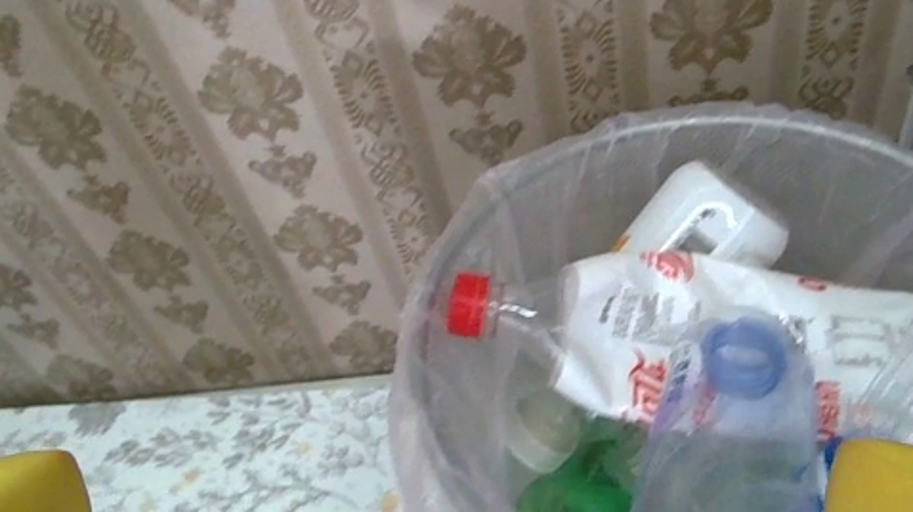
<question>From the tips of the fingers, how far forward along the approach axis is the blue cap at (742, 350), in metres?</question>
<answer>0.165 metres or so.</answer>
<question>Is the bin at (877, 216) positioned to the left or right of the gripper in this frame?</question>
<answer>Right.</answer>
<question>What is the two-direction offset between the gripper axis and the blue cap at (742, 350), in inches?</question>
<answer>Go 4.5 inches to the right and 4.1 inches down.</answer>
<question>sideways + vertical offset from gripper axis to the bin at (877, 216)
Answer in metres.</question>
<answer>Aligning the claw with the bin at (877, 216) in the end effector's frame takes 0.211 metres to the right and 0.090 metres down.</answer>
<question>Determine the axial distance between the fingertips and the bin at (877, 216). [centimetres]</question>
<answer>About 25.3 centimetres.</answer>
